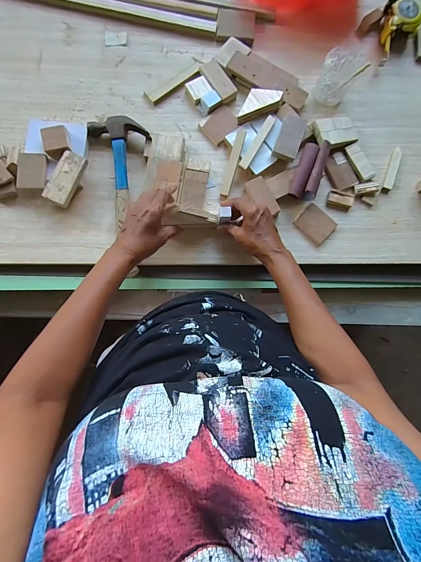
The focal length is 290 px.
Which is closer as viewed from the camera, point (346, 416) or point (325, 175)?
point (346, 416)

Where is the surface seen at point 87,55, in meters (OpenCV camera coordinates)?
(-0.233, -0.426, 0.542)

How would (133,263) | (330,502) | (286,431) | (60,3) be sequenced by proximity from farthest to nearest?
(60,3) > (133,263) > (286,431) > (330,502)

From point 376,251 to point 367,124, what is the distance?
251 mm

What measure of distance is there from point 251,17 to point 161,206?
0.45m

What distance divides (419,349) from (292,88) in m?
1.24

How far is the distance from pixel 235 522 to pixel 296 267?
33.4 cm

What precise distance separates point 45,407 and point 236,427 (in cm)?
20.4

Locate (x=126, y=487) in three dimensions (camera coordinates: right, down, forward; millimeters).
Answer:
(-45, 111, 154)

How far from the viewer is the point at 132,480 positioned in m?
0.16

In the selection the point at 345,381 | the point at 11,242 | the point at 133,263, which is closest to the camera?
the point at 345,381

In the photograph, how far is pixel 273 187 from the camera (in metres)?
0.51

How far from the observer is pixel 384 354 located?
4.211 ft

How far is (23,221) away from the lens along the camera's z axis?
19.34 inches

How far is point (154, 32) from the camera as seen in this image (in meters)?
0.56

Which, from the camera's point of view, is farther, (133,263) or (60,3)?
(60,3)

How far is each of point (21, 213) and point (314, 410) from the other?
534mm

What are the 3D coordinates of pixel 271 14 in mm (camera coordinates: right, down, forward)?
(118, -517, 557)

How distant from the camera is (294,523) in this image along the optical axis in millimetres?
150

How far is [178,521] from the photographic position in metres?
0.15

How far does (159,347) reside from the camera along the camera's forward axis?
28.4 cm

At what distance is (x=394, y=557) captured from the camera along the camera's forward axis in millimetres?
138
